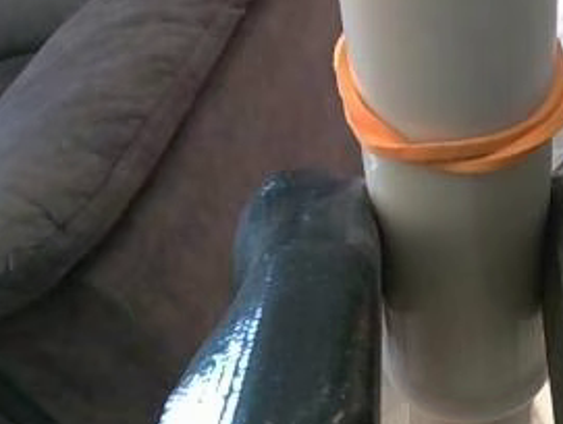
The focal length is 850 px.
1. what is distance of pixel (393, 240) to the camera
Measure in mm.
90
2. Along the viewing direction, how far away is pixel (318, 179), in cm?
9.2
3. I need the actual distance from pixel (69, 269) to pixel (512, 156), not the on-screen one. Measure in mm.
691
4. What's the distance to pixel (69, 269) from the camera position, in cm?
73.9
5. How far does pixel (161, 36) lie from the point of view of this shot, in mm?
862
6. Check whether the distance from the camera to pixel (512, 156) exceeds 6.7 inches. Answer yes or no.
no
